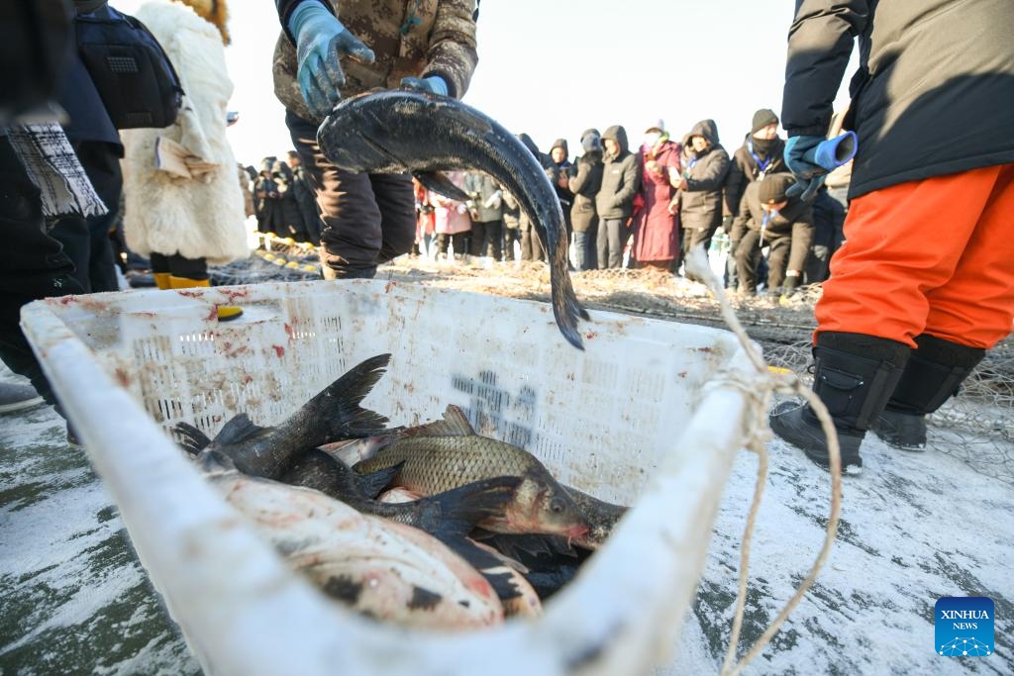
[request] When you look at this picture and think about how far things are from the camera, which would you say is nearer, the person wearing fur hat at (747, 173) or the black rubber boot at (843, 394)?
[reply] black rubber boot
[request] When you look at this picture and think about how far things are from the camera, which would you say is nearer, the point at (590, 370) or the dark trousers at (355, 209)?
[reply] point at (590, 370)
[request] When you look at this picture and think about how far things are from the camera, which would you say is nearer, the point at (228, 235) or the point at (1003, 50)?
[reply] point at (1003, 50)
[request] What's the depth to the point at (651, 385) (metres)? Digits only.
[reply] 0.98
[request] How far apart, point to point, are the person wearing fur hat at (747, 173) and the dark trousers at (355, 209) (metres)? Digits only.
[reply] 3.53
[request] What's the distance between the black rubber boot at (843, 394) and the point at (651, 385) (metres)? Digits only.
[reply] 0.59
